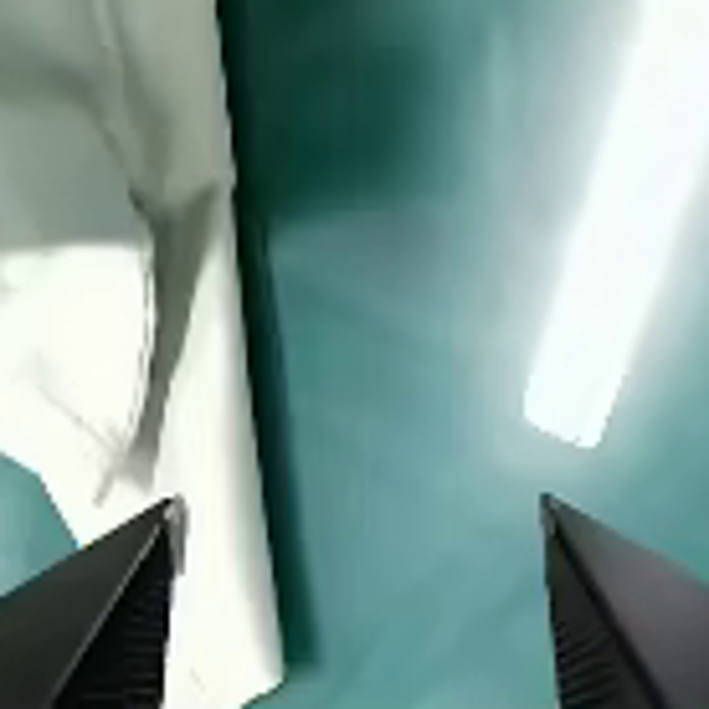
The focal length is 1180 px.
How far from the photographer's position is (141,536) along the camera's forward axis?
0.490 feet

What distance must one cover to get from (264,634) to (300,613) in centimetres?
1.4

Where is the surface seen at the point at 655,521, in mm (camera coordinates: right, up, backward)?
(68, -38, -273)

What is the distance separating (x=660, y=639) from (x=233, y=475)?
0.200m

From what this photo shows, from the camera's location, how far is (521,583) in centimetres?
29.6

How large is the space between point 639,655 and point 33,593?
0.068m

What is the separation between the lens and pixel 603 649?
14.4 cm

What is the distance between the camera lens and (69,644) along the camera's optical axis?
119 mm

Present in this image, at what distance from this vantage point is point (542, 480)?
0.286 m

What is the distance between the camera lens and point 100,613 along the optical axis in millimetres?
127

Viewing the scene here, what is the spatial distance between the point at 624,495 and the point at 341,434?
0.253 feet

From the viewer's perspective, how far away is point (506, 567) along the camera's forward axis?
29.7cm

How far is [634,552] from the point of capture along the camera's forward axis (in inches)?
5.93

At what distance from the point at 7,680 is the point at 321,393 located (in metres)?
0.208

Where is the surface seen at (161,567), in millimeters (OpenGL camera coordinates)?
(-25, -28, -152)

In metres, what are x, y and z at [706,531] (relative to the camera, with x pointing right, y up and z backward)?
(0.078, -0.040, -0.267)

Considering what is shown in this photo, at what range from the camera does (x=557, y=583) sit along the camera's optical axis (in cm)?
16.6
